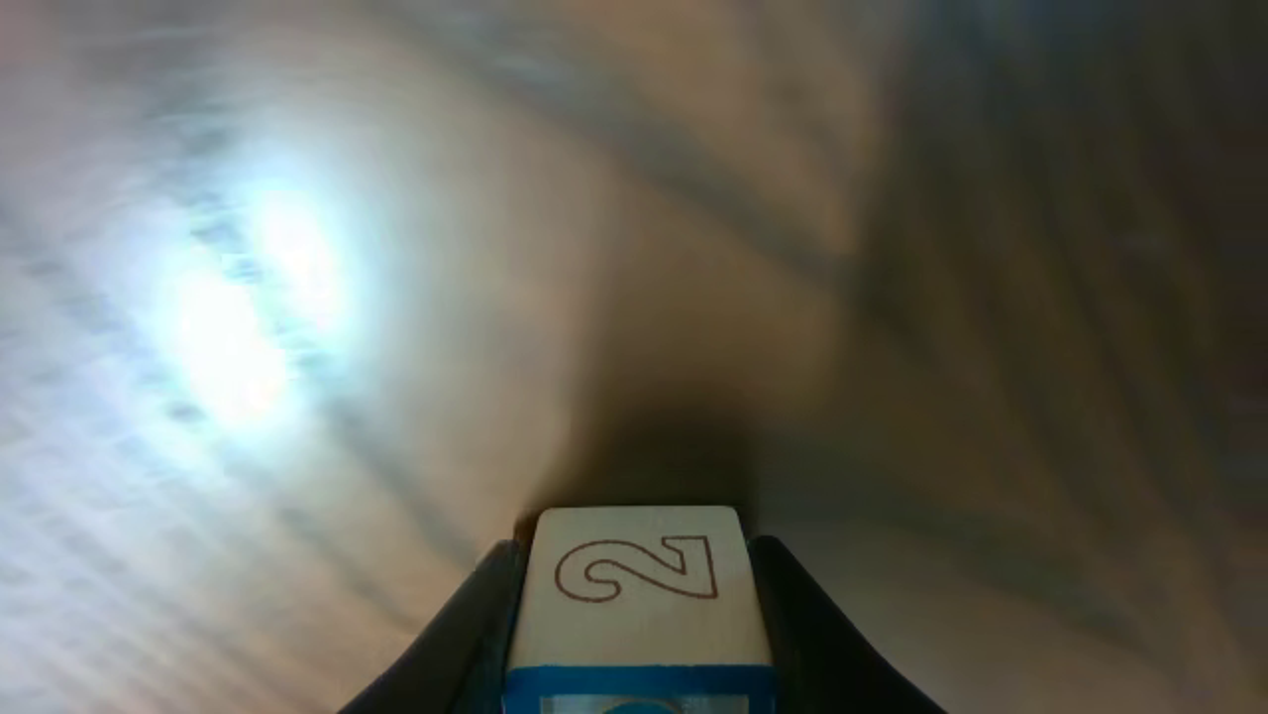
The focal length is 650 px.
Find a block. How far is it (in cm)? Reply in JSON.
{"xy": [640, 631], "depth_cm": 7.3}
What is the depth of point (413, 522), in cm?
9.9
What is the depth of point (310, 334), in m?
0.09
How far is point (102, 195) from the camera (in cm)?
8.1
